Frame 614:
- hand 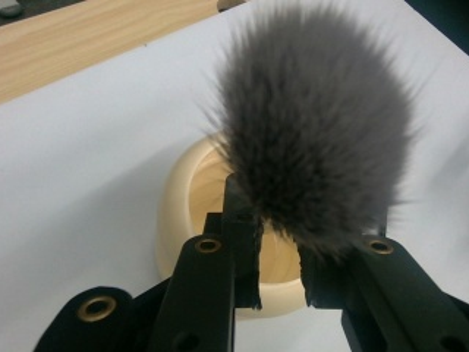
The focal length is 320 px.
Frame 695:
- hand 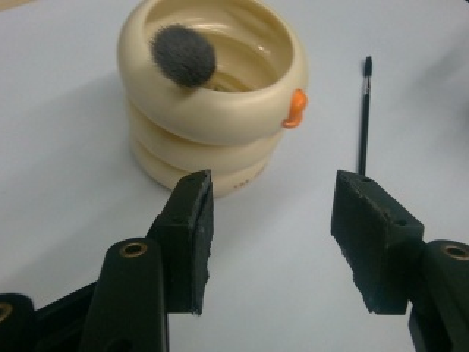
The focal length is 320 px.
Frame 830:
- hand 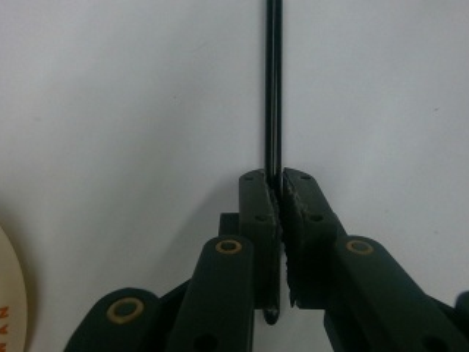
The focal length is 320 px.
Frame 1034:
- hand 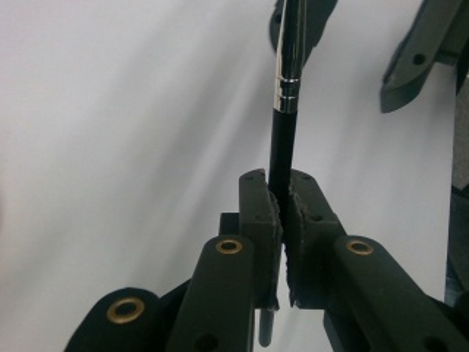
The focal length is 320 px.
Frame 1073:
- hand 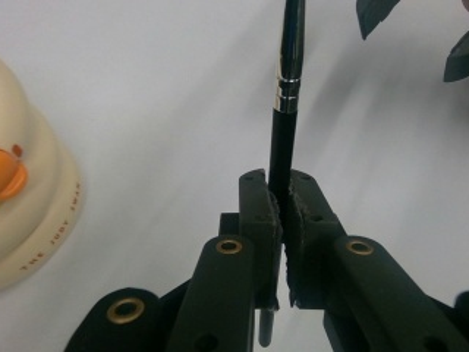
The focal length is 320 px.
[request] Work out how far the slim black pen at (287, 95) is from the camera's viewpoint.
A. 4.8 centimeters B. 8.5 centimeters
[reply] B
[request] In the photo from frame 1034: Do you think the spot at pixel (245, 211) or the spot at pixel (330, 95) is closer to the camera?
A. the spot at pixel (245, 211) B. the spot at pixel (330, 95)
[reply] A
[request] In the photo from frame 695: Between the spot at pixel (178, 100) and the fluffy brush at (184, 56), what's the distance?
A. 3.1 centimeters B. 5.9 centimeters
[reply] A
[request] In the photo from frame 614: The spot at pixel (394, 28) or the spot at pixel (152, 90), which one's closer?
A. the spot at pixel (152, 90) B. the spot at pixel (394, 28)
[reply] A
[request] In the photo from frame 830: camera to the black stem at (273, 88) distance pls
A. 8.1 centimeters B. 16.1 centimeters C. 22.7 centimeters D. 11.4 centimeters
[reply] D
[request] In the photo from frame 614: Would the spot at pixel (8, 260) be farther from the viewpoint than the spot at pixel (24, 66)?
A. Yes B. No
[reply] B
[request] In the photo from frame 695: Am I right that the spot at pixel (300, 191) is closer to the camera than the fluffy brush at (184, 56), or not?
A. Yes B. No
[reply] B
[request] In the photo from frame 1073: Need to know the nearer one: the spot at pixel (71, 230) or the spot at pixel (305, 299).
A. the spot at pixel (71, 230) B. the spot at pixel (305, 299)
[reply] B
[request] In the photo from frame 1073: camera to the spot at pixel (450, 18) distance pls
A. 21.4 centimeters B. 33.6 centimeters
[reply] B
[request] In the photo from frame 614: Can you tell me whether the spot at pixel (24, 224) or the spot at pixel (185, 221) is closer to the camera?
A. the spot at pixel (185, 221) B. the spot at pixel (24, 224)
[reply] A
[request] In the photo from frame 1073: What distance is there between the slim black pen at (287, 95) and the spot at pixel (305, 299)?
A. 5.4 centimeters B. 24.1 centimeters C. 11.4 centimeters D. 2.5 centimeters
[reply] A
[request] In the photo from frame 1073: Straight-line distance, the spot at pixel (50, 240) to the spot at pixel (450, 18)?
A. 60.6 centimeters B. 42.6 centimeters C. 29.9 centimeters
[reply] B
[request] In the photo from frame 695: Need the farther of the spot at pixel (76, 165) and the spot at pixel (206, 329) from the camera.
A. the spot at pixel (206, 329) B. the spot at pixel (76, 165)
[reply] B
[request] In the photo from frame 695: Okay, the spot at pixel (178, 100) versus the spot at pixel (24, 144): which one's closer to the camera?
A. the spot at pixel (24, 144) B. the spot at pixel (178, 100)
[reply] B
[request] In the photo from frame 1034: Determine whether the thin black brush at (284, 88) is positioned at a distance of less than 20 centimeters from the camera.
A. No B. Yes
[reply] B
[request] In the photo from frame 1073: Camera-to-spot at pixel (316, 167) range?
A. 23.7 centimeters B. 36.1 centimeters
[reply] A
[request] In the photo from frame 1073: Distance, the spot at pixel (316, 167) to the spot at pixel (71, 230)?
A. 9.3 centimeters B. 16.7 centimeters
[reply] B
